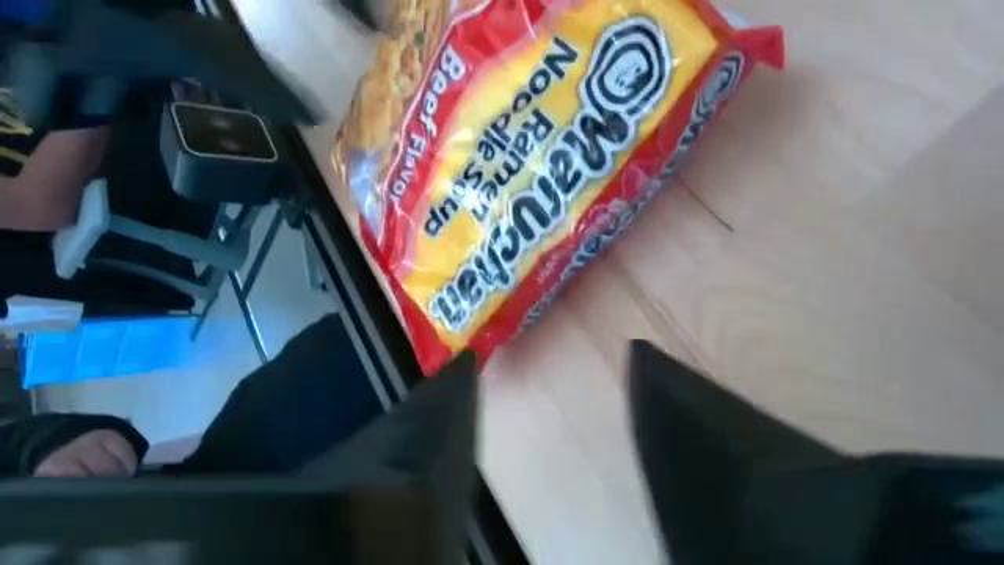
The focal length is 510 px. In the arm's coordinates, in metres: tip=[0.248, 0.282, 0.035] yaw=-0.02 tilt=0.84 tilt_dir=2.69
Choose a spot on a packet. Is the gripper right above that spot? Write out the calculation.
Packet: at (540, 173)
Where the gripper would land: (649, 345)
Error right in the image ≈ -0.013 m
Error up in the image ≈ 0.045 m
Image right, in the arm's axes = (cos(yaw), sin(yaw)) = (cos(-0.02), sin(-0.02)) = (1.000, -0.020)
Image up, in the arm's axes = (-sin(yaw), cos(yaw)) = (0.020, 1.000)
Move = error right · image right + error up · image up = -0.013 · (1.000, -0.020) + 0.045 · (0.020, 1.000) = (-0.012, 0.045) m
Goal = tip + move = (0.248, 0.282) + (-0.012, 0.045) = (0.236, 0.327) m
Distance to move = √((-0.012)² + 0.045²) = 0.047 m
Lined up (within 0.02 m)? 0.047 ≥ 0.02, so no
